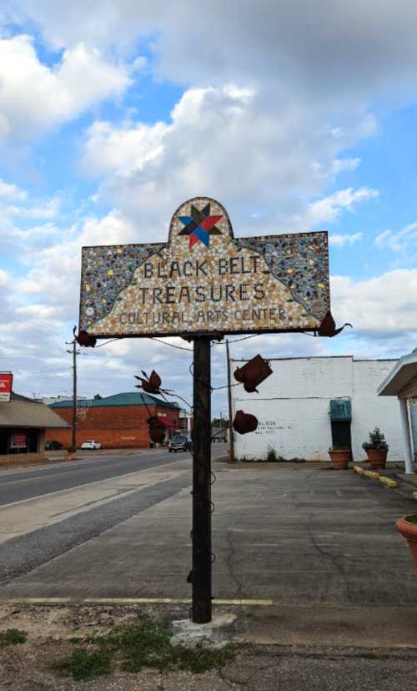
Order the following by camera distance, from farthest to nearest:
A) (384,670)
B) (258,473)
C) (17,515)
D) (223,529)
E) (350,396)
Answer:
(350,396) > (258,473) > (17,515) > (223,529) > (384,670)

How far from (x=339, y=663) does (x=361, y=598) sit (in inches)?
67.6

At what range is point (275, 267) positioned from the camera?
16.9 feet

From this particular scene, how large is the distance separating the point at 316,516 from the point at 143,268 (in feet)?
23.7

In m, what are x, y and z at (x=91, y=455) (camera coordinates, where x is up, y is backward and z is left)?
(-11.33, -54.28, 12.10)

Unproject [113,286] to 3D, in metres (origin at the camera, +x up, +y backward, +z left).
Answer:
(0.61, -5.43, 0.99)

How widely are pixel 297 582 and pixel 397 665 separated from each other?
2.34 meters

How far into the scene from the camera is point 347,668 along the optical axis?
12.2 feet

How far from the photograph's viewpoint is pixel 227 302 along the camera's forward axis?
16.8 feet

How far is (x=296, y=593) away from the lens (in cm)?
560

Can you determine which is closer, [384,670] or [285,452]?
[384,670]

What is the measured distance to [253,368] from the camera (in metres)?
4.74

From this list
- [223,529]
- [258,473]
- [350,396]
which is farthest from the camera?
[350,396]

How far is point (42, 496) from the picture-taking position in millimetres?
15961

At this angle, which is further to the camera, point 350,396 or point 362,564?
point 350,396

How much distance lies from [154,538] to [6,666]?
16.0ft

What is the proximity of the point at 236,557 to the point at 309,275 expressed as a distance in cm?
424

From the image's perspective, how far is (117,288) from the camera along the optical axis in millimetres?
5410

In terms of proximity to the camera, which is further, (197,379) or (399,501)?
(399,501)

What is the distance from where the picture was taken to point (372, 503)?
40.0 ft

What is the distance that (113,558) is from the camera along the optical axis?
24.2ft

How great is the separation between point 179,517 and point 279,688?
757 cm

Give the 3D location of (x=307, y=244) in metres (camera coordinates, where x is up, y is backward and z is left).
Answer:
(0.98, -5.10, -0.96)
